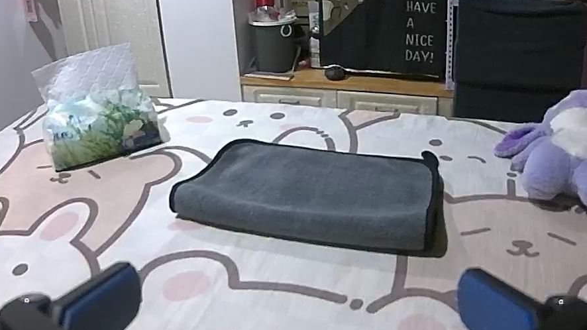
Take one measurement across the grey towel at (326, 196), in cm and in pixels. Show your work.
True size ≈ 31.3 cm
Endpoints: (175, 186), (440, 204)
Size in the image = √((440 − 175)² + (204 − 186)²) = 266 px
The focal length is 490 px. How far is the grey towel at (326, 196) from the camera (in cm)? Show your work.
Distance = focal length × true size / size in the image = 490 × 31.3 / 266 = 57.7 cm
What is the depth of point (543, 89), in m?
1.303
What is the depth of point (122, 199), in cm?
62.2
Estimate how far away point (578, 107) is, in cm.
59.7
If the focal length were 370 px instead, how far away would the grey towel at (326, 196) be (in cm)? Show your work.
Distance = focal length × true size / size in the image = 370 × 31.3 / 266 = 43.5 cm
